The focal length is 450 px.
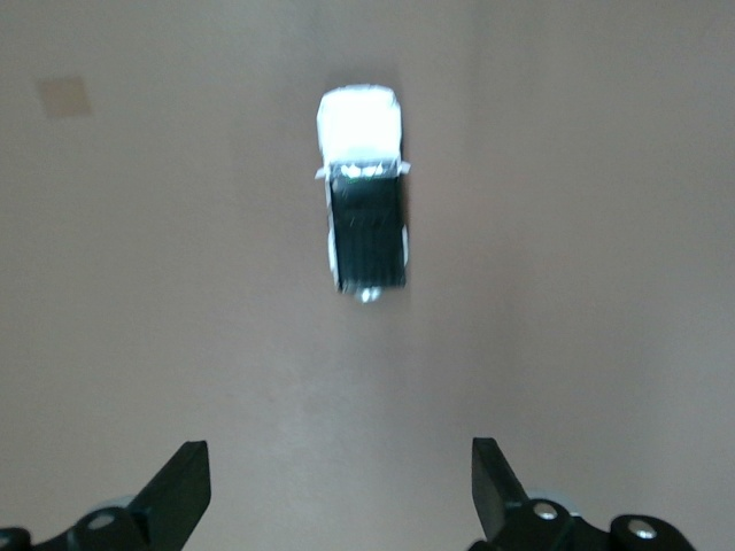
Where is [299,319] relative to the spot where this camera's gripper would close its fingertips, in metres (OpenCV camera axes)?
(-0.043, -0.033, 0.169)

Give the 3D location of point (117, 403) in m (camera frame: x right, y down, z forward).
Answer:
(-0.199, 0.097, 0.346)

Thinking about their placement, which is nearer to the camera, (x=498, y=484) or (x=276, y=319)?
(x=498, y=484)

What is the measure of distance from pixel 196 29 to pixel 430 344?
26.6 centimetres

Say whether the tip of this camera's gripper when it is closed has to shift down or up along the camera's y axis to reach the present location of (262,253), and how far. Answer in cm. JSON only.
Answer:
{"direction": "up", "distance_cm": 8.2}

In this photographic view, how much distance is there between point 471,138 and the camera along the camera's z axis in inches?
11.86

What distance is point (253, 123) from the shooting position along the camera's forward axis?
0.291m

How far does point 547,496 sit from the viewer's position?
38.5 centimetres

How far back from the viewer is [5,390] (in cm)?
33.9

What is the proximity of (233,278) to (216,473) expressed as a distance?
17.3 centimetres

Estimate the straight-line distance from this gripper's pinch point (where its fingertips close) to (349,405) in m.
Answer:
0.196

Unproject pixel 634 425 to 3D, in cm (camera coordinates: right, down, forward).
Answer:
(22.4, 12.3, 37.5)

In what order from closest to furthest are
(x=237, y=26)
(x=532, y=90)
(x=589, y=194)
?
1. (x=237, y=26)
2. (x=532, y=90)
3. (x=589, y=194)

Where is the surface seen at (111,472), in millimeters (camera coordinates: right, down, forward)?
(-215, 159, 365)

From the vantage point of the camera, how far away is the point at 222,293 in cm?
32.4

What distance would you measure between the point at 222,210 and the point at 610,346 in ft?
1.029

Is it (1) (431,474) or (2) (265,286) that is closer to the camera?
(2) (265,286)

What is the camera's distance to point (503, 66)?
11.36 inches

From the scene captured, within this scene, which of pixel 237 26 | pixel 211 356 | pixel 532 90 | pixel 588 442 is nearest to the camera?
pixel 237 26

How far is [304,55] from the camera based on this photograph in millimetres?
280

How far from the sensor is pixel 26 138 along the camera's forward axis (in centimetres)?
28.6

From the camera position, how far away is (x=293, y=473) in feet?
1.227

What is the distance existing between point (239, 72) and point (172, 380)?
229 millimetres

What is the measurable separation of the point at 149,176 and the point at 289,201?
0.310ft

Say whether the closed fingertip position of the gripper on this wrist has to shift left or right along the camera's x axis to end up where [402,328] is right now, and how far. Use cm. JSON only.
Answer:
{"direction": "right", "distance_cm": 3.4}

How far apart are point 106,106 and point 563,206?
0.315 metres

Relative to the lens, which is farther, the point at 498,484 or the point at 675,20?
the point at 675,20
